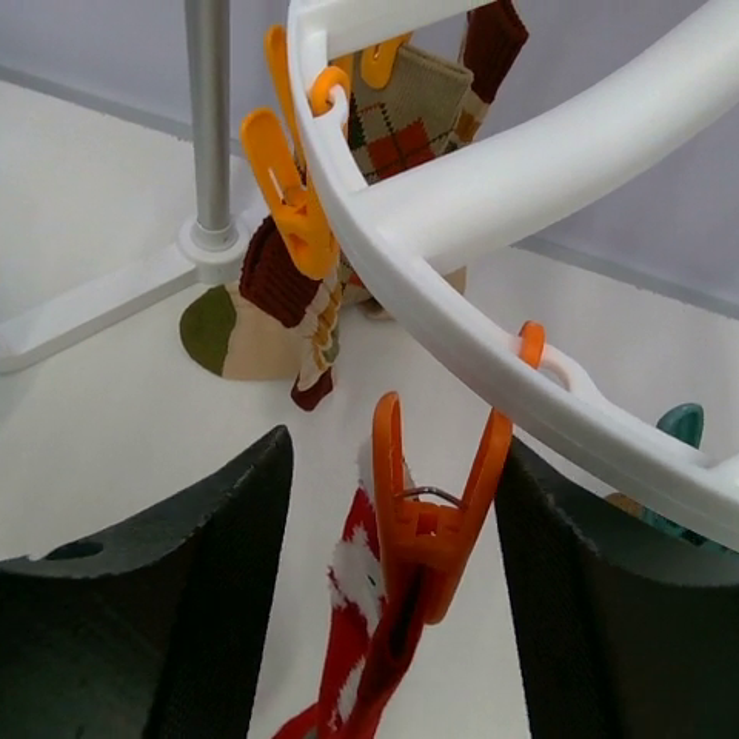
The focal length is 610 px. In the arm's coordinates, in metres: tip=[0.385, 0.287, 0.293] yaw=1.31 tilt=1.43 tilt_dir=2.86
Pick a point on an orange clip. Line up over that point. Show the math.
Orange clip: at (421, 535)
Going straight down, the gripper lands at: (317, 619)
Offset right in the image ≈ 0.006 m
Offset up in the image ≈ -0.025 m, ignoring height (the point only appears above the landing spot because of the viewpoint)
Image right, in the arm's axes = (cos(yaw), sin(yaw)) = (cos(1.31), sin(1.31)) = (0.258, 0.966)
Image up, in the arm's axes = (-sin(yaw), cos(yaw)) = (-0.966, 0.258)
Move = offset right · image right + offset up · image up = 0.006 · (0.258, 0.966) + (-0.025) · (-0.966, 0.258) = (0.026, -0.001) m
Goal = tip + move = (0.385, 0.287) + (0.026, -0.001) = (0.411, 0.286) m
Distance to move = √(0.026² + (-0.001)²) = 0.026 m
Already lined up (within 0.02 m)? 0.026 ≥ 0.02, so no
